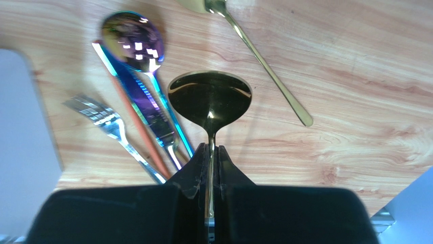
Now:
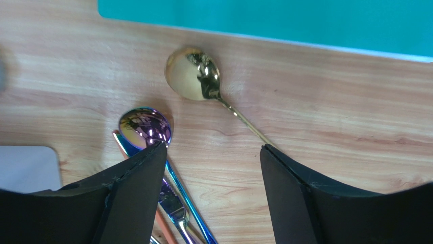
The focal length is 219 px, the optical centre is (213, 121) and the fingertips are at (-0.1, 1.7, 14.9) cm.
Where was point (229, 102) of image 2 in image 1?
[236, 20]
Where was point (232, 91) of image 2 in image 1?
[241, 6]
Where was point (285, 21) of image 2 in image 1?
out of view
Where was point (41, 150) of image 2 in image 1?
[6, 53]
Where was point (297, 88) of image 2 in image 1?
[318, 13]
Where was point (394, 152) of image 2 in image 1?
[399, 100]
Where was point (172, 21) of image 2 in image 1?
out of view
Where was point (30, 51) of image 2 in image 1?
out of view
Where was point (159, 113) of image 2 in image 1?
[149, 22]
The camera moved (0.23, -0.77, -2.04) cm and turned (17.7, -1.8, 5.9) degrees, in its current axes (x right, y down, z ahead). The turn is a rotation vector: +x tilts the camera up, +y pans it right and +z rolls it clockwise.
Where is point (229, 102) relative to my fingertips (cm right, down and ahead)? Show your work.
In image 1: (236, 20)
Lens distortion: small, but the parallax is too slight for a reliable depth
Depth by eye ≈ 20.5 cm
Right of the camera = (x − centre x) × depth ÷ focal length = (229 − 213) × 20.5 ÷ 219 = 1.5 cm
Down from the camera = (y − centre y) × depth ÷ focal length = (102 − 121) × 20.5 ÷ 219 = -1.8 cm
Offset = (right, down, depth) − fingertips = (1.5, -1.8, 20.5) − (-0.1, 1.7, 14.9) = (1.6, -3.5, 5.6) cm
Between the fingers? no
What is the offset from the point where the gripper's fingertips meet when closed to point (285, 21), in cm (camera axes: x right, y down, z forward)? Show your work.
In image 1: out of view, so can't triangulate
Depth by eye ≈ 16.5 cm
Right of the camera = (x − centre x) × depth ÷ focal length = (285 − 213) × 16.5 ÷ 219 = 5.4 cm
Down from the camera = (y − centre y) × depth ÷ focal length = (21 − 121) × 16.5 ÷ 219 = -7.5 cm
Offset = (right, down, depth) − fingertips = (5.4, -7.5, 16.5) − (-0.1, 1.7, 14.9) = (5.5, -9.2, 1.6) cm
Between the fingers? no
